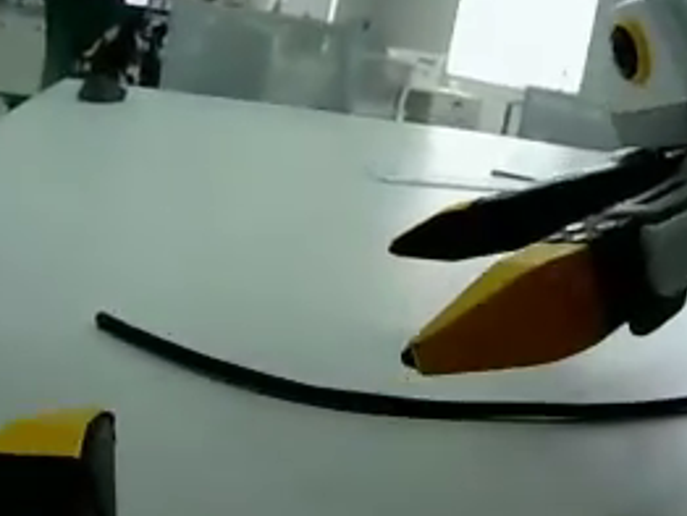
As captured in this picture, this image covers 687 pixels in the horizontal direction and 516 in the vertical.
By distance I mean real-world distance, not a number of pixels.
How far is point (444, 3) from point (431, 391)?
5.402m

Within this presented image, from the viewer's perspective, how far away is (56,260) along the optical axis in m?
0.302

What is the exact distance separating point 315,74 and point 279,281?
3.213 ft

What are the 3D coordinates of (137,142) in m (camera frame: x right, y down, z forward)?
(-0.251, -0.130, 0.628)

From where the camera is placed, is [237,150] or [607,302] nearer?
[607,302]

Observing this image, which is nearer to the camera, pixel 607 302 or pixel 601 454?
pixel 607 302

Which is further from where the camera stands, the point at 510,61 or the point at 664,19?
the point at 510,61

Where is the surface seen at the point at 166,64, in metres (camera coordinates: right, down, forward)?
(-0.396, -0.404, 1.114)

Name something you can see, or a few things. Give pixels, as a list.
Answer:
- cable (344, 396)

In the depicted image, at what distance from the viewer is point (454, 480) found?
0.627ft

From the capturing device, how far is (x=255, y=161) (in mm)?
646

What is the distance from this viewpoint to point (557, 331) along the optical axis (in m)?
0.141

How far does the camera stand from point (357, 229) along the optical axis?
1.511 ft

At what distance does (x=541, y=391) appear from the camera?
25.5 cm

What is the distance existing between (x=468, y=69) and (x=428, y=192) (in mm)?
4444

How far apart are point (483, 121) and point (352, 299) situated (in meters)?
3.986

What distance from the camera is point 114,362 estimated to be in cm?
22.5

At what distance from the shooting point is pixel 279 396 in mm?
228
